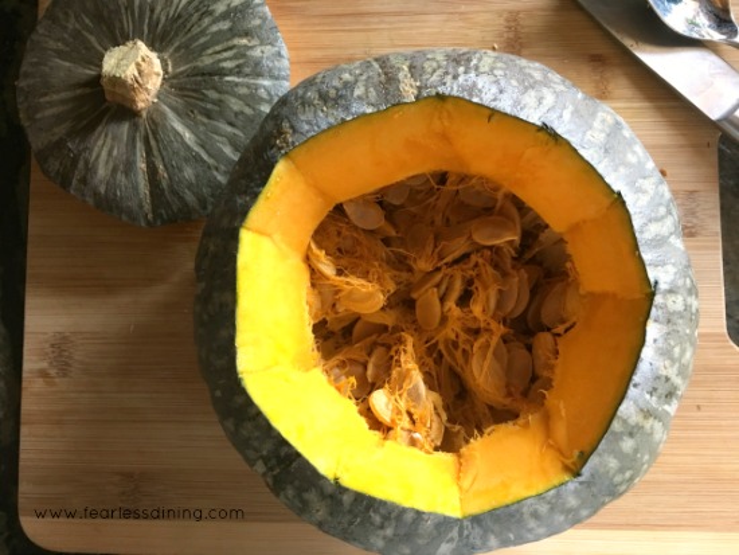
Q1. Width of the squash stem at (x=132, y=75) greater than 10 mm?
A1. Yes.

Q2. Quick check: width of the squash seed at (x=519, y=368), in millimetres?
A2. The breadth of the squash seed at (x=519, y=368) is about 10 mm.

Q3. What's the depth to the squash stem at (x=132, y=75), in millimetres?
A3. The range from the camera to the squash stem at (x=132, y=75) is 477 mm.

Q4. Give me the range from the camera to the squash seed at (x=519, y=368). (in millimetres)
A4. From where the picture was taken, the squash seed at (x=519, y=368) is about 471 mm away.

